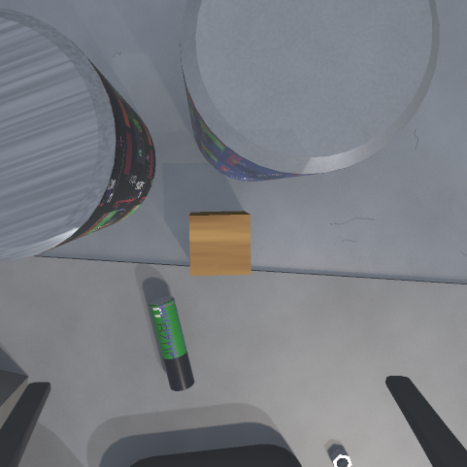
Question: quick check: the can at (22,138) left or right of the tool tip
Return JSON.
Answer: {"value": "left"}

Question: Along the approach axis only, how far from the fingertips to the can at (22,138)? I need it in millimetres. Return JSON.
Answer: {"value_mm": 14}

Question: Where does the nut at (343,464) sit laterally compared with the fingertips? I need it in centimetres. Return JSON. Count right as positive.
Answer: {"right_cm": 7.9}

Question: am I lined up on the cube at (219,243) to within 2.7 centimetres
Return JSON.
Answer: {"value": true}

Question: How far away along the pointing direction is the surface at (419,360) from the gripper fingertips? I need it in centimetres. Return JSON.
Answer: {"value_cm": 8.2}

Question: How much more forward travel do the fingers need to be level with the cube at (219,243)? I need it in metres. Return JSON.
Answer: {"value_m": 0.078}

